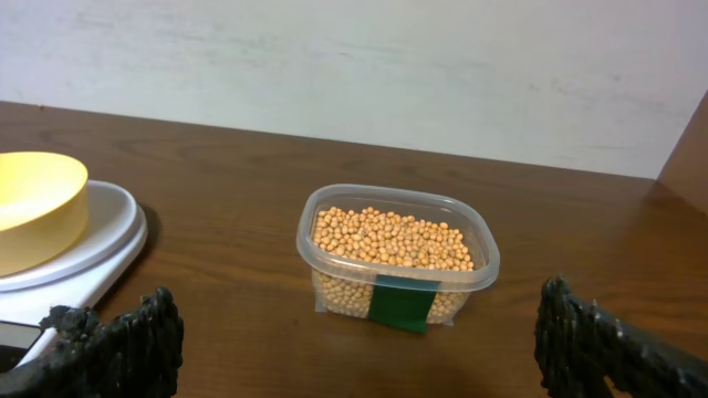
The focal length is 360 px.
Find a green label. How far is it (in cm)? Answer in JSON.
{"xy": [399, 309], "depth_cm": 27.9}
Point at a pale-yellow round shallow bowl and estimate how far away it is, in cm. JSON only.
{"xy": [42, 177], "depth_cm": 30.0}
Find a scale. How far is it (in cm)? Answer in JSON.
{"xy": [70, 281], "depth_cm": 26.4}
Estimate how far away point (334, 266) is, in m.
0.254
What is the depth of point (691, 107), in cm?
60.2
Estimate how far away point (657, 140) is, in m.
0.632
